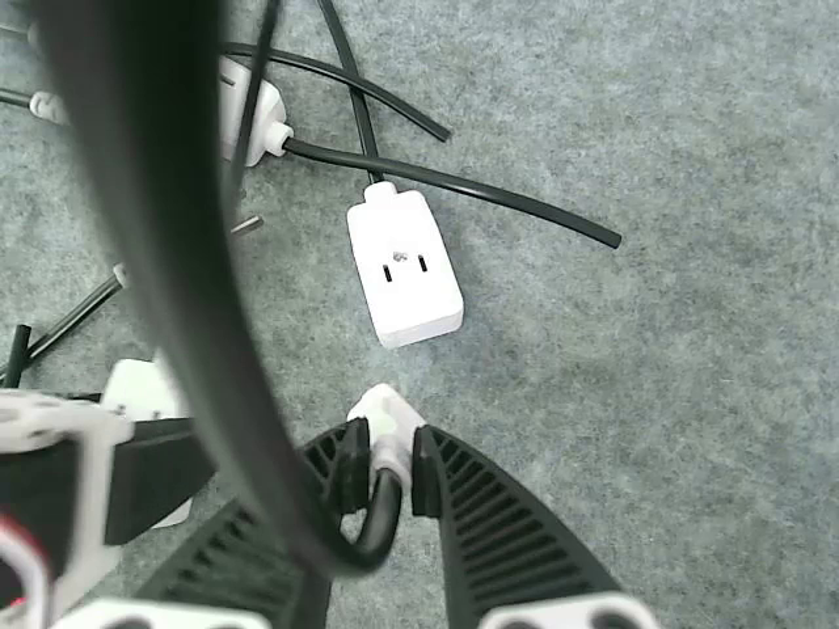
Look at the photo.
Width across the plug seen at <409, 282>, please. I need it in mm. Answer: about 30 mm
